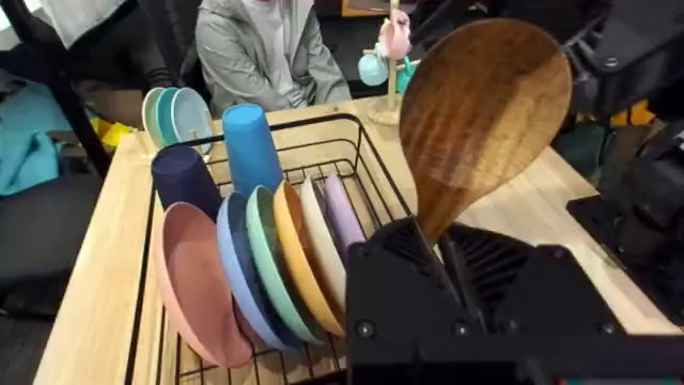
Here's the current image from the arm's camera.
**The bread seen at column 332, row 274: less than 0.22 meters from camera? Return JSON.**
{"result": null}

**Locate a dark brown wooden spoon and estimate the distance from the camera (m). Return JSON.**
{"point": [481, 107], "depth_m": 0.169}

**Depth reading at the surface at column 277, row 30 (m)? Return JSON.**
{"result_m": 1.167}

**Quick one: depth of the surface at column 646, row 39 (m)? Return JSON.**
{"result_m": 0.172}

